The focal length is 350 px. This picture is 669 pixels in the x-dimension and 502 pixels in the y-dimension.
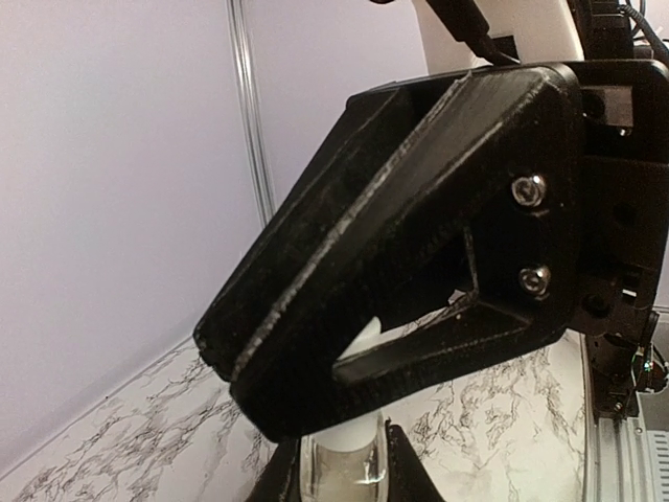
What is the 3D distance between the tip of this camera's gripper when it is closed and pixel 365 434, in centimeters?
2.1

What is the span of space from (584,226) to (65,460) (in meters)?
0.643

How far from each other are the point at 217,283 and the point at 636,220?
0.800 meters

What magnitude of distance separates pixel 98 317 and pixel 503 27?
2.220ft

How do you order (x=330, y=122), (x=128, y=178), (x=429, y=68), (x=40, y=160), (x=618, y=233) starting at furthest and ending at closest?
(x=330, y=122)
(x=128, y=178)
(x=40, y=160)
(x=429, y=68)
(x=618, y=233)

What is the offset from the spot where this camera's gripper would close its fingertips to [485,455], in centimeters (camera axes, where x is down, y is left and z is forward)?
(17.8, -16.8, 25.1)

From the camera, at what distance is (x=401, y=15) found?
55.9cm

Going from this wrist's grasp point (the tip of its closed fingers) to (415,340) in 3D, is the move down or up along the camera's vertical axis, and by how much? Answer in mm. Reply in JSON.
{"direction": "up", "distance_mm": 36}

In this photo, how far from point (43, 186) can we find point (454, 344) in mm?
626

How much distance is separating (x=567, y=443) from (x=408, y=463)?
405 millimetres

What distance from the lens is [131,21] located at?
0.493m

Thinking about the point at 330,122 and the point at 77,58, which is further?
the point at 330,122

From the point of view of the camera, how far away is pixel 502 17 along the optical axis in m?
0.074

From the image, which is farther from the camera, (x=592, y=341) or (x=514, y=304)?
(x=592, y=341)

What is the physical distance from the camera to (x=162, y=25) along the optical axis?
0.555 m

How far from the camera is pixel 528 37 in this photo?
71mm

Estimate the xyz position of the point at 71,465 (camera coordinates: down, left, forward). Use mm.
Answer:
(309, 400, 354)

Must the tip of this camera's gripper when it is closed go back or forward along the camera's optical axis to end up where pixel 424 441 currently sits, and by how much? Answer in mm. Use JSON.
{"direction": "forward", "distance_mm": 291}

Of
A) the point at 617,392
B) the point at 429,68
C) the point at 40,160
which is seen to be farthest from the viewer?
the point at 40,160

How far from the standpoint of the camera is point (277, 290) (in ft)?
0.209

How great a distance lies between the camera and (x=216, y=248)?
0.766m

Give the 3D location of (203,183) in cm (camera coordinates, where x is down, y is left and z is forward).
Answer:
(-16.0, 29.9, 71.6)

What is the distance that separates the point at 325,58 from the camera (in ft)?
2.190

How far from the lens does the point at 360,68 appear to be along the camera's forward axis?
0.643 m

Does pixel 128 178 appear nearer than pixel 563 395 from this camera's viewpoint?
No

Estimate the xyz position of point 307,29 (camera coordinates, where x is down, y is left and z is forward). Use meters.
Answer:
(-0.494, 0.072, 0.656)

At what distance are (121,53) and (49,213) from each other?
322 millimetres
